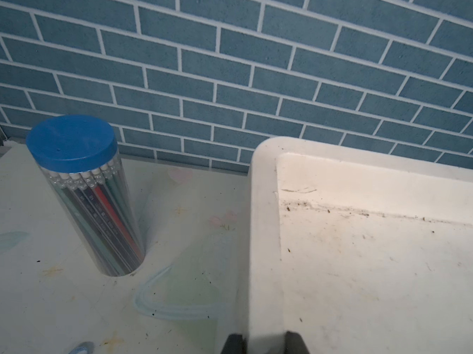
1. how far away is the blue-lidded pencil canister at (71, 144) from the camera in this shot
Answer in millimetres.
215
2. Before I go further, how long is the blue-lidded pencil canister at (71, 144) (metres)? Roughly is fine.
0.20
